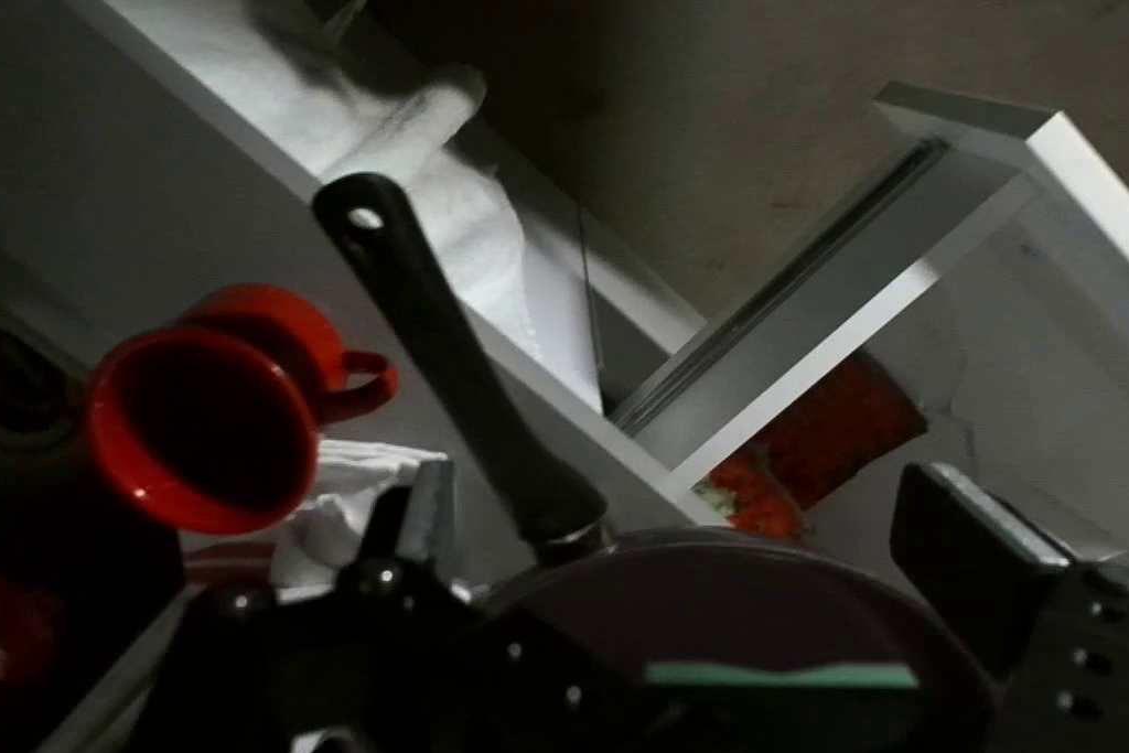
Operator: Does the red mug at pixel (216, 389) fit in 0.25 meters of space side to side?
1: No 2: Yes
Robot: 2
